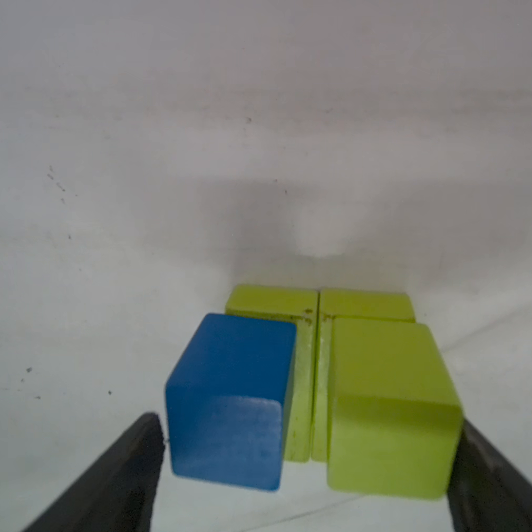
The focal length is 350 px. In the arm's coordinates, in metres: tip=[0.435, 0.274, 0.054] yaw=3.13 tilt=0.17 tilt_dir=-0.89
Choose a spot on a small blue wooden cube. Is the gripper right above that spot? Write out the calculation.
Small blue wooden cube: at (229, 383)
Where the gripper would land: (304, 377)
Offset right in the picture: about -0.016 m
Offset up in the picture: about 0.019 m
Picture right, in the arm's axes = (cos(yaw), sin(yaw)) = (cos(3.13), sin(3.13)) = (-1.000, 0.012)
Picture up, in the arm's axes = (-sin(yaw), cos(yaw)) = (-0.012, -1.000)
Move = offset right * picture right + offset up * picture up = -0.016 * (-1.000, 0.012) + 0.019 * (-0.012, -1.000) = (0.016, -0.019) m
New position = tip + move = (0.435, 0.274) + (0.016, -0.019) = (0.451, 0.255) m
Length of the move = sqrt(0.016^2 + (-0.019)^2) = 0.025 m
Lined up (within 0.02 m)? 0.025 >= 0.02, so no
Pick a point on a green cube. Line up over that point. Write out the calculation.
Green cube: at (351, 304)
Where the gripper would land: (304, 377)
Offset right in the picture: about 0.015 m
Offset up in the picture: about 0.021 m
Picture right, in the arm's axes = (cos(yaw), sin(yaw)) = (cos(3.13), sin(3.13)) = (-1.000, 0.012)
Picture up, in the arm's axes = (-sin(yaw), cos(yaw)) = (-0.012, -1.000)
Move = offset right * picture right + offset up * picture up = 0.015 * (-1.000, 0.012) + 0.021 * (-0.012, -1.000) = (-0.015, -0.021) m
New position = tip + move = (0.435, 0.274) + (-0.015, -0.021) = (0.420, 0.253) m
Length of the move = sqrt((-0.015)^2 + (-0.021)^2) = 0.026 m
Lined up already (within 0.02 m)? 0.026 >= 0.02, so no
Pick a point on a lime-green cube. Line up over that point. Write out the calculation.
Lime-green cube: at (394, 400)
Where the gripper would land: (304, 377)
Offset right in the picture: about 0.023 m
Offset up in the picture: about 0.018 m, after correcting for the viewing angle (in raw pixels, the point is below the landing spot)
Picture right, in the arm's axes = (cos(yaw), sin(yaw)) = (cos(3.13), sin(3.13)) = (-1.000, 0.012)
Picture up, in the arm's axes = (-sin(yaw), cos(yaw)) = (-0.012, -1.000)
Move = offset right * picture right + offset up * picture up = 0.023 * (-1.000, 0.012) + 0.018 * (-0.012, -1.000) = (-0.023, -0.018) m
New position = tip + move = (0.435, 0.274) + (-0.023, -0.018) = (0.412, 0.256) m
Length of the move = sqrt((-0.023)^2 + (-0.018)^2) = 0.029 m
Lined up already (within 0.02 m)? 0.029 >= 0.02, so no
